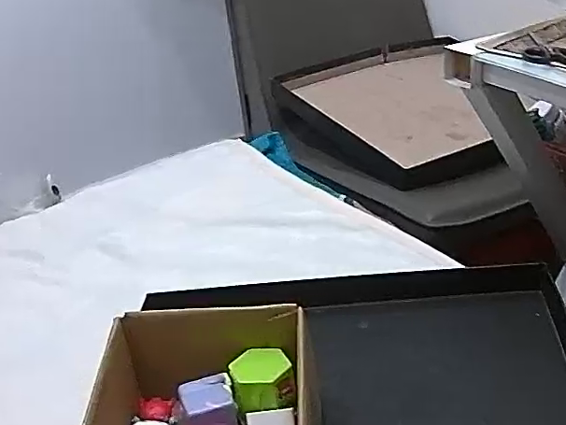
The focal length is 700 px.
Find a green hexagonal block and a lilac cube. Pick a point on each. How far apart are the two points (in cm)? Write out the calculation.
Green hexagonal block: at (260, 377), depth ≈ 55.2 cm
Lilac cube: at (208, 408), depth ≈ 54.2 cm
Offset in the image plane ≈ 4.6 cm
Depth offset = 55.2 - 54.2 = 1.0 cm
Straight-line distance = √(offset in the image plane² + depth offset²) = √(4.6² + 1.0²) = 4.7 cm
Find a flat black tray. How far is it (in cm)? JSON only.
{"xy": [449, 408], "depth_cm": 58.3}
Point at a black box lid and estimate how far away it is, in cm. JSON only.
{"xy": [393, 128], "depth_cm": 106.2}
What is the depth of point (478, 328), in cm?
65.7
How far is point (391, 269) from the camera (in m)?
0.763
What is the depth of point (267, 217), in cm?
90.0
